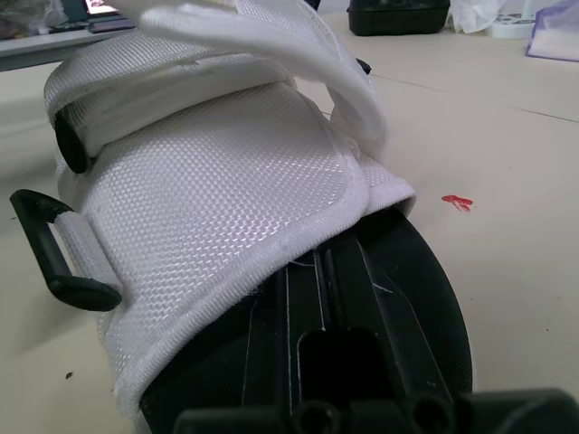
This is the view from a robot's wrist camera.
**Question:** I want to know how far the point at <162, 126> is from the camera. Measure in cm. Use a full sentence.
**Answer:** The scene depth at the point at <162, 126> is 9.6 cm.

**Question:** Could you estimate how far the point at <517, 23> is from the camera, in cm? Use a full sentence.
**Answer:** The point at <517, 23> sits 43.0 cm from the camera.

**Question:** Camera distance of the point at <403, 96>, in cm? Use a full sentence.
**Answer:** The distance between the camera and the point at <403, 96> comes out to 30.1 cm.

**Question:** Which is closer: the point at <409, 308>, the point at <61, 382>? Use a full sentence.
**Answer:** Of the point at <61, 382> and the point at <409, 308>, the one nearer the lens is the point at <409, 308>.

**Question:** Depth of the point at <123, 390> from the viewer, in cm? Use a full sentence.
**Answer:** Seen from the camera, the point at <123, 390> lies at a depth of 7.2 cm.

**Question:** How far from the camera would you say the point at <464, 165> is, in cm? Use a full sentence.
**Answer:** The distance between the lens and the point at <464, 165> is 19.5 cm.

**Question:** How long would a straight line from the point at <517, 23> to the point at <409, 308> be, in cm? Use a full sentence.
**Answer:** The Euclidean distance from the point at <517, 23> to the point at <409, 308> measures 51.4 cm.

